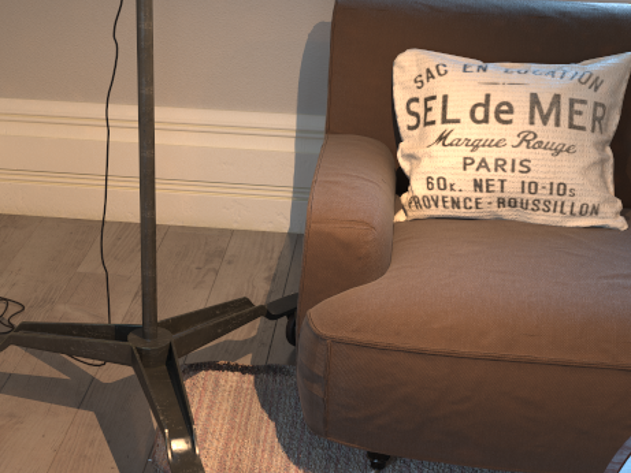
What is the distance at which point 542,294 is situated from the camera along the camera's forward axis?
2.28 m

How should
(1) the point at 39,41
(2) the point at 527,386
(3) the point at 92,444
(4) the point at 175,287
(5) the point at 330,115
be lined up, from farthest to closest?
(1) the point at 39,41 → (4) the point at 175,287 → (5) the point at 330,115 → (3) the point at 92,444 → (2) the point at 527,386

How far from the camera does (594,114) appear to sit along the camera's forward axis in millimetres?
2569

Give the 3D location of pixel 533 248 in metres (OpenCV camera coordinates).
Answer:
(0.43, 0.02, 2.45)

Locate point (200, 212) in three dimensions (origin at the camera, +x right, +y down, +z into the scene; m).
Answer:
(-0.34, -0.07, 3.56)

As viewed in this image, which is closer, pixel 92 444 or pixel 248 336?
pixel 92 444

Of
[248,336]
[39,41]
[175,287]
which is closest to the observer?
[248,336]

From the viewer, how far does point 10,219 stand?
141 inches

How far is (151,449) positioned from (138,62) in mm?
810

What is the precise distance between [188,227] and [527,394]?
62.2 inches

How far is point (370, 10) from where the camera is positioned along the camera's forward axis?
8.95 feet

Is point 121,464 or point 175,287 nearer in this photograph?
point 121,464

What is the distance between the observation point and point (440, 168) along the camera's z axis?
2.57 meters

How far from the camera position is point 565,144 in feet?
8.35

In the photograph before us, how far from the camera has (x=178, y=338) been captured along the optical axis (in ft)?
8.40

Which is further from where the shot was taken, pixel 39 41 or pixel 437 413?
pixel 39 41

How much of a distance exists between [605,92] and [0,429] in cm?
147

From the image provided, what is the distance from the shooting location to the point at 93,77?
3460mm

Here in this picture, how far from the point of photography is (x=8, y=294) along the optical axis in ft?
10.3

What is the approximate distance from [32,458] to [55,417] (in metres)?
0.15

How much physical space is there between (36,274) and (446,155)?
49.9 inches

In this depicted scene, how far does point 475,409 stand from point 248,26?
1.52 metres

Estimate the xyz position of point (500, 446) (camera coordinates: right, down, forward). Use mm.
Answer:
(333, 376, 2256)
